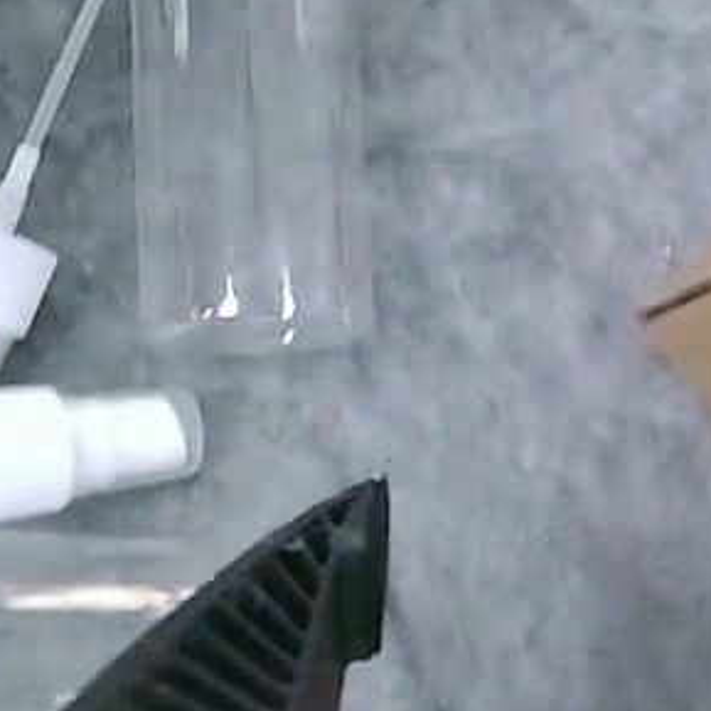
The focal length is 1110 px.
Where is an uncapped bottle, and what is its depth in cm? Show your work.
Location: (247, 124)
Endpoints: (131, 70), (357, 57)
Size in the image = √((357 − 131)² + (70 − 57)²) = 226 px
Physical size ≈ 4.7 cm
Depth = focal length × physical size / size in the image = 1110 × 4.7 / 226 = 23.1 cm
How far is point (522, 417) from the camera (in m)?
0.238
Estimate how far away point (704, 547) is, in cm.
24.3
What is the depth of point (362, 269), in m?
0.235
